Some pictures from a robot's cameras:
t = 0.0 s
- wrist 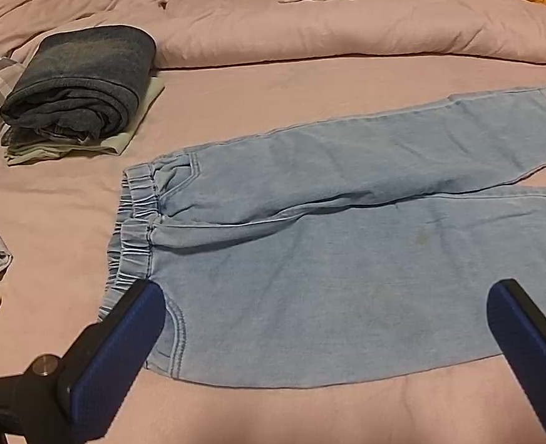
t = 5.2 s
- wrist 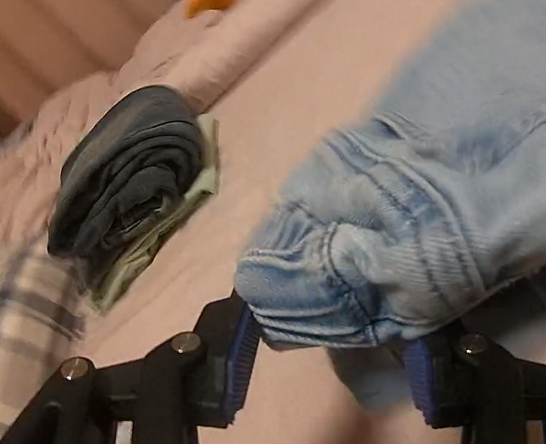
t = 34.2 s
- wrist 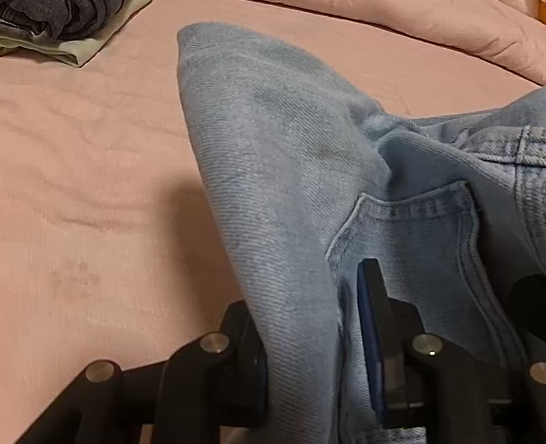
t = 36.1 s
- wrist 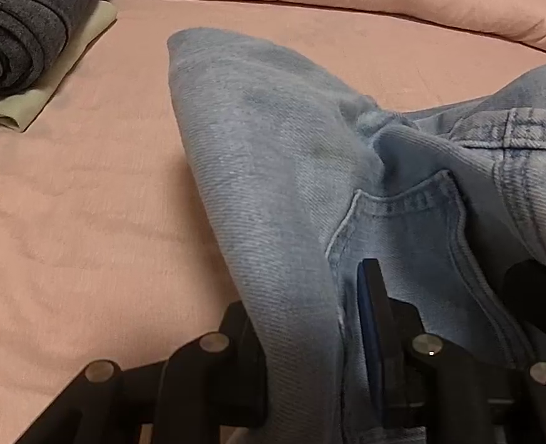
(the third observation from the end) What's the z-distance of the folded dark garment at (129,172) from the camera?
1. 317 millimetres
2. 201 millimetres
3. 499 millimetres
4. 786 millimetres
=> 1
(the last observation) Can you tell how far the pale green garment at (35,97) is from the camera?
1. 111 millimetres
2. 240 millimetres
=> 2
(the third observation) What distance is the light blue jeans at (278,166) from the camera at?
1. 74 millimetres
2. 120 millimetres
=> 2
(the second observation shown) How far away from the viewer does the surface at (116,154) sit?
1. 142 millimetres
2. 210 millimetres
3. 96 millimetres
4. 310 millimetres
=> 4
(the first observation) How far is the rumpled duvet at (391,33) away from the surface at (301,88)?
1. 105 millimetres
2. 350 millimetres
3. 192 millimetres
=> 3
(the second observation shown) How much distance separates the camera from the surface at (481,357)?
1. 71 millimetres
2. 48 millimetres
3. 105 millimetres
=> 1
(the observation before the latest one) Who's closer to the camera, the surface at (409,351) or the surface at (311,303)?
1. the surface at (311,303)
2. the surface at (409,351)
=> 2
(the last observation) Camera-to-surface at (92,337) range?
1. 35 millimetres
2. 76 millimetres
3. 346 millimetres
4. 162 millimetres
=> 4
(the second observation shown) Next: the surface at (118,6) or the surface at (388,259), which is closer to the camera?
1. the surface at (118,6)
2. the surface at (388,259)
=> 2
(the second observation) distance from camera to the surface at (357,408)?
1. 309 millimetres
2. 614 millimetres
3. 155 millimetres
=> 3
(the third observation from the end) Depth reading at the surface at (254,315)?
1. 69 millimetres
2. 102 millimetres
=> 2
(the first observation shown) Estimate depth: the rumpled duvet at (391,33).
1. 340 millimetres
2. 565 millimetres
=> 2
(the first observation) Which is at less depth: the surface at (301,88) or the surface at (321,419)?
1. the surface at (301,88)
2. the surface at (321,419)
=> 2
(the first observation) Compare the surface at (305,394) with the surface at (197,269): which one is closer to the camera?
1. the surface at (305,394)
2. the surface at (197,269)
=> 1
